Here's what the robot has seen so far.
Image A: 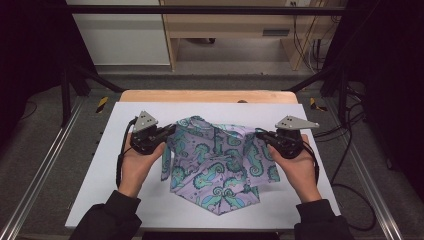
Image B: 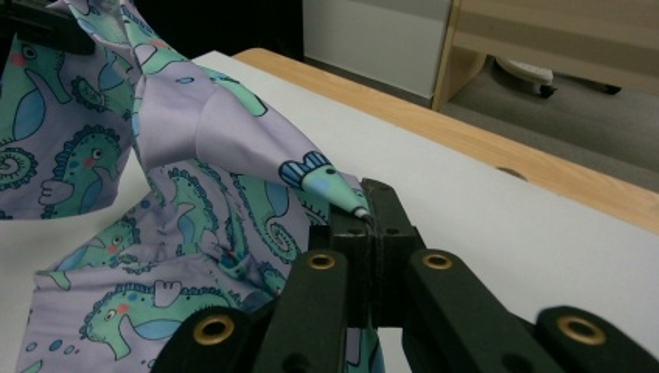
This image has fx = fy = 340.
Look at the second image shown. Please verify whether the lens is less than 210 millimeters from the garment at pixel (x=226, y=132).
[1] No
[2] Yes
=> 2
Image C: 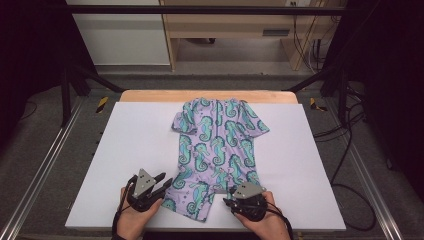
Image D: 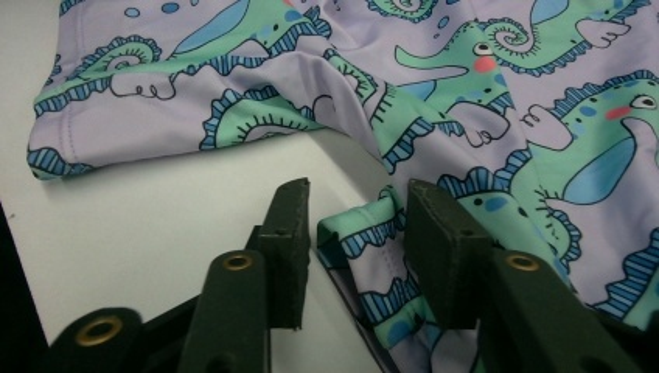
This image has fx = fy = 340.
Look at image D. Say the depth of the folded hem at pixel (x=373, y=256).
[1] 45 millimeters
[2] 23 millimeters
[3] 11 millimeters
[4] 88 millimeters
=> 4
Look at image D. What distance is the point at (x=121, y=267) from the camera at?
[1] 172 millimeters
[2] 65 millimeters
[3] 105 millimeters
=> 3
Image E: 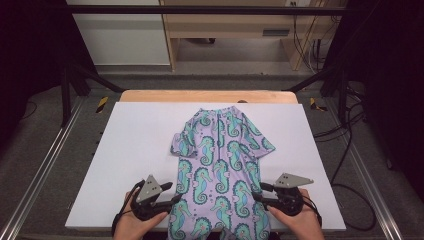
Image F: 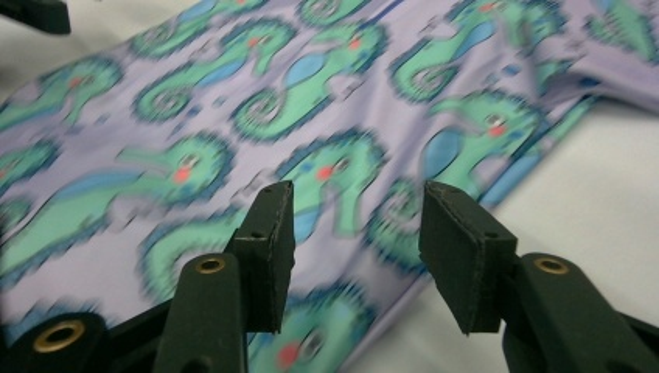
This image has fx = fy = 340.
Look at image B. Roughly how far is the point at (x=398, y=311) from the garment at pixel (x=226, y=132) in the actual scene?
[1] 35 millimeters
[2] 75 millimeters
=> 2
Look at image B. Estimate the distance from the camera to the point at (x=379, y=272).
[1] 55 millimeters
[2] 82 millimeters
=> 2
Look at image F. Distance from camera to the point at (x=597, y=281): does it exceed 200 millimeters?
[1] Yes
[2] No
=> 2
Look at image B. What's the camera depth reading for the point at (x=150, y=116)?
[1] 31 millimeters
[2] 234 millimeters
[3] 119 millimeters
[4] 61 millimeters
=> 3
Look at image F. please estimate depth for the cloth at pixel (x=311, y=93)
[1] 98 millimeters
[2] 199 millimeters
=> 2
